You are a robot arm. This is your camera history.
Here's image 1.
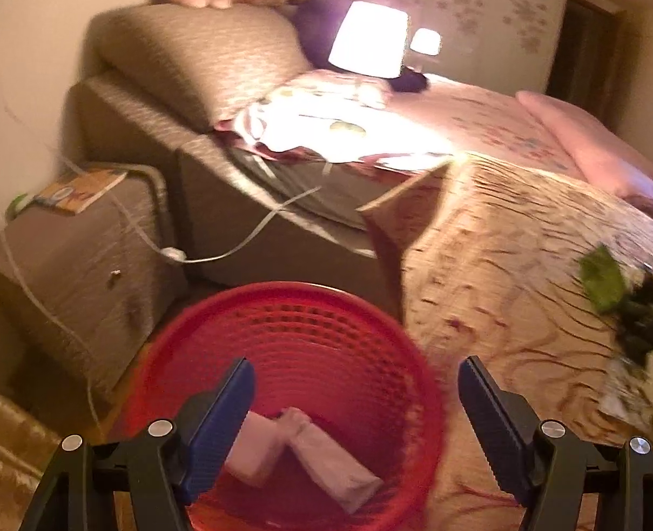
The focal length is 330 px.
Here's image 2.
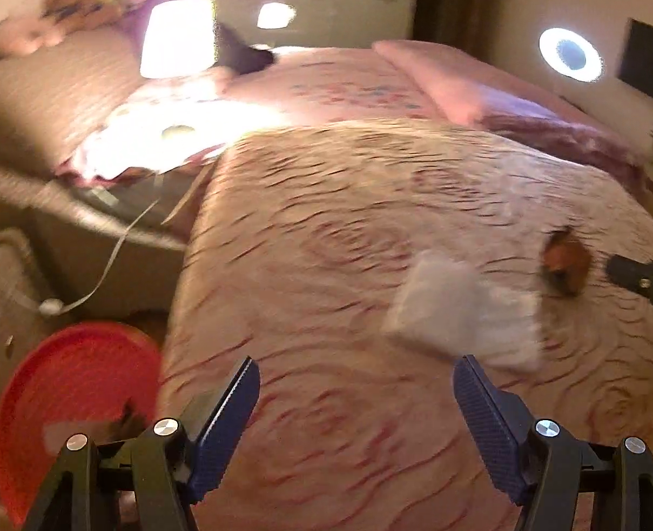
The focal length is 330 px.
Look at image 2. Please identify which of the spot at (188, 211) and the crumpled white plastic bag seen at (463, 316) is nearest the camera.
the crumpled white plastic bag seen at (463, 316)
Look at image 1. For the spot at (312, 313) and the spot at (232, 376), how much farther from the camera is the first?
17.4 cm
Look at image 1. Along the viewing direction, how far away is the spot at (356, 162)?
73.8 cm
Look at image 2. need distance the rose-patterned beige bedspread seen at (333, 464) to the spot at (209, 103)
106.0 cm
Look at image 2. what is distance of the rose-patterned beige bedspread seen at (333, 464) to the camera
12.4 cm
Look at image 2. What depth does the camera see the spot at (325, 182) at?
28.5 cm
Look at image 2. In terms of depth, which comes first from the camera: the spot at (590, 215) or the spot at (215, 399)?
the spot at (215, 399)
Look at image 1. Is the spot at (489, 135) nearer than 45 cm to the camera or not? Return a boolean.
false
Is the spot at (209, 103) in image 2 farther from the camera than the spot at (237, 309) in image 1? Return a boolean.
true
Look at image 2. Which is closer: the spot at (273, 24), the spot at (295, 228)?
the spot at (295, 228)
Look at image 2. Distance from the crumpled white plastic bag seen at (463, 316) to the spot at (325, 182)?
16.9 cm
